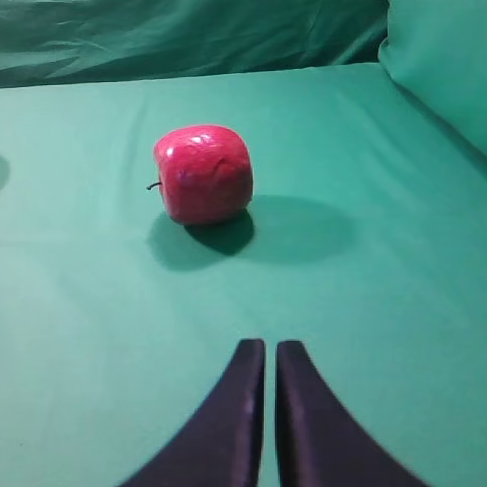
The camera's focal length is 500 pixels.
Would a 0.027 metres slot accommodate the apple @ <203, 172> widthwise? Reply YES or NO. NO.
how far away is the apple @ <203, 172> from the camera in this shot 34.8 centimetres.
